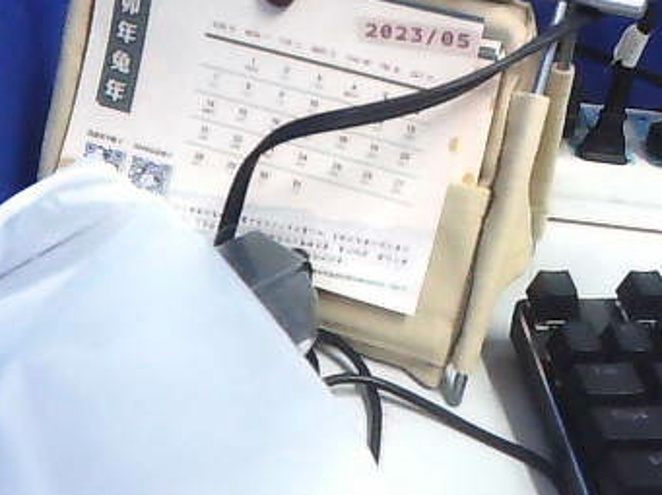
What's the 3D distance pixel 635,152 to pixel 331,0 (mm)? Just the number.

217

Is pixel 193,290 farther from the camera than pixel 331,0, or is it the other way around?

pixel 331,0

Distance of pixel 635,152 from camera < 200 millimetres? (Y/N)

N

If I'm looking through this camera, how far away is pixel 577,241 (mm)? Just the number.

447

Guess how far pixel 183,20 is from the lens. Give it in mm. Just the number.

352

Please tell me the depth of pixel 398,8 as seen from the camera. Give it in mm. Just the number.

322

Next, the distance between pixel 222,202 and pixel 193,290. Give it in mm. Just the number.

76

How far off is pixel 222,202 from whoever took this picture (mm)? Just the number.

355

